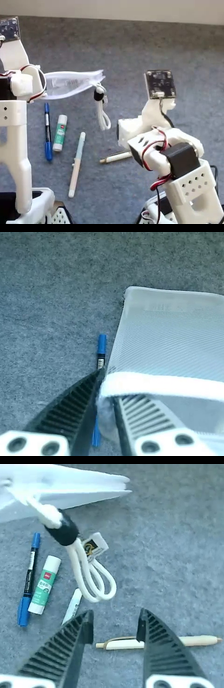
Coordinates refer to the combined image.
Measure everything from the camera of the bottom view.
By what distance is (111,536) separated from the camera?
1.009 ft

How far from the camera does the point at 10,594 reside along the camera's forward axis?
0.32 meters

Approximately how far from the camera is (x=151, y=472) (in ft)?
1.06

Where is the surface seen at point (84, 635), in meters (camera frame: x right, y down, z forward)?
(-0.015, 0.033, 0.117)

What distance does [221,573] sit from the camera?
0.857 ft

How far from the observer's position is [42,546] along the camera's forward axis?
0.33m

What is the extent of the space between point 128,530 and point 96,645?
165 millimetres

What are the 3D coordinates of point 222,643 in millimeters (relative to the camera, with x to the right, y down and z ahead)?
(125, 77, 241)

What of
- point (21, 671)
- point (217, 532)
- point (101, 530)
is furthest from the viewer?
point (101, 530)

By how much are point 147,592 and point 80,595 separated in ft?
0.30

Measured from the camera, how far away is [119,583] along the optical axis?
28.5cm

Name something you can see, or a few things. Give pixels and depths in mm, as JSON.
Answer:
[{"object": "beige pen", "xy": [196, 640], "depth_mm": 239}]

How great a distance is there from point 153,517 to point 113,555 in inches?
3.10

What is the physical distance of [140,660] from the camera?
256 mm

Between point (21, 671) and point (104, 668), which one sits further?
point (104, 668)

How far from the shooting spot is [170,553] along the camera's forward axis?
0.923 feet

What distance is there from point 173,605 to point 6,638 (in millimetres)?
239
